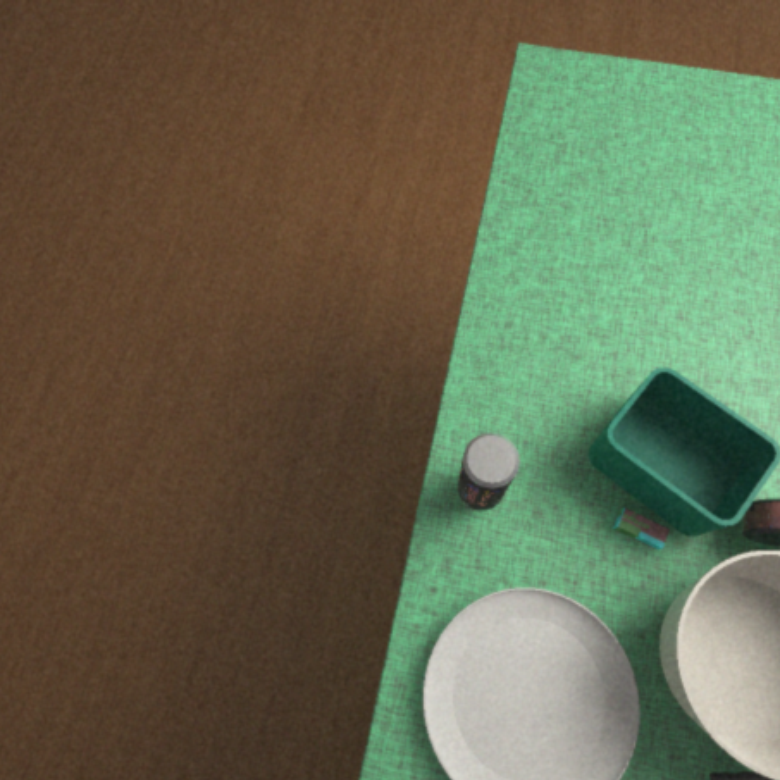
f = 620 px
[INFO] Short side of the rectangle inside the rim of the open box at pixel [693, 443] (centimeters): 10.0 centimeters
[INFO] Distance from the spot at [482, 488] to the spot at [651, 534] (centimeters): 21.6 centimeters
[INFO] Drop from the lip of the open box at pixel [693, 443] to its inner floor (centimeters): 7.9 centimeters
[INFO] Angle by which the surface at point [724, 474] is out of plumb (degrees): 89 deg
